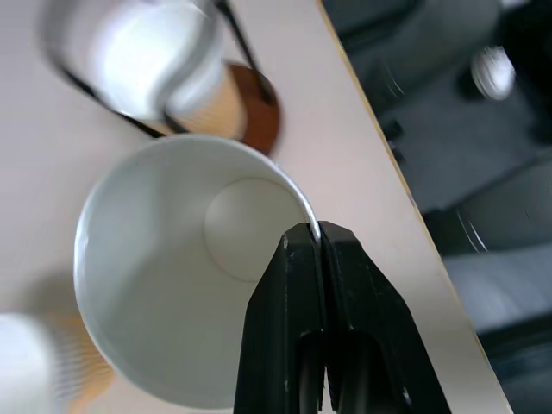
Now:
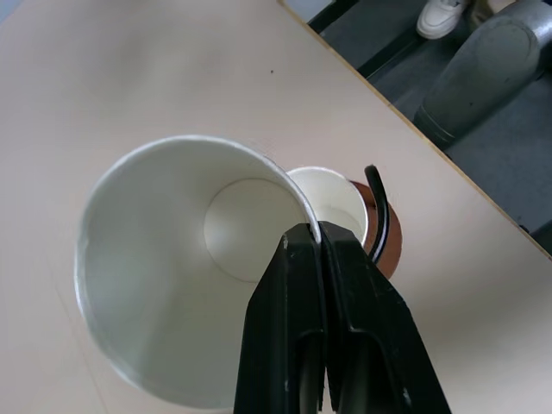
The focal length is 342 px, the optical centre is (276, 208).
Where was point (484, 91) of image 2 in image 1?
[434, 47]
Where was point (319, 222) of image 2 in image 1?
on the gripper
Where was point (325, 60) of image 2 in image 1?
out of view
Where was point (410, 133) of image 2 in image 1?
[326, 37]
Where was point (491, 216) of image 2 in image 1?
[370, 141]
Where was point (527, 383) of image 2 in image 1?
hidden
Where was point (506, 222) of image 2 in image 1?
[382, 151]
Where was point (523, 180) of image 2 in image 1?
[462, 183]
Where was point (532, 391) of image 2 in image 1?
hidden
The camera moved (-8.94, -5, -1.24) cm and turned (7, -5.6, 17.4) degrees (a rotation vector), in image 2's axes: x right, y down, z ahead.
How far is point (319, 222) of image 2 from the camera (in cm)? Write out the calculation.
Same point in image 1: it moves with the camera, so can't triangulate
Depth ≈ 9.0 cm
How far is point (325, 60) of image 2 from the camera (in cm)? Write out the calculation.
Same point in image 1: out of view, so can't triangulate
Depth ≈ 33.9 cm
